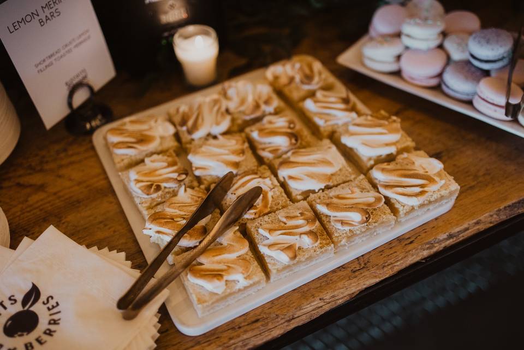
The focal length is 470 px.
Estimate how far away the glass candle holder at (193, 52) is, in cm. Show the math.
Edges: (197, 24), (197, 87)
Real size ≈ 6.8 cm
Size in pixels = 87 − 24 = 63 px
Distance = focal length × real size / size in pixels = 470 × 6.8 / 63 = 50.7 cm
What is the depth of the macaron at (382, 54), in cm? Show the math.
Edges: (361, 49), (404, 49)
Real size ≈ 4.8 cm
Size in pixels = 404 − 361 = 43 px
Distance = focal length × real size / size in pixels = 470 × 4.8 / 43 = 52.5 cm
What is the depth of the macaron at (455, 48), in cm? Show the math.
Edges: (456, 33), (456, 61)
Real size ≈ 2.9 cm
Size in pixels = 61 − 33 = 28 px
Distance = focal length × real size / size in pixels = 470 × 2.9 / 28 = 48.7 cm
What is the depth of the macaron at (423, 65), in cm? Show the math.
Edges: (399, 61), (447, 61)
Real size ≈ 5.0 cm
Size in pixels = 447 − 399 = 48 px
Distance = focal length × real size / size in pixels = 470 × 5.0 / 48 = 49.0 cm
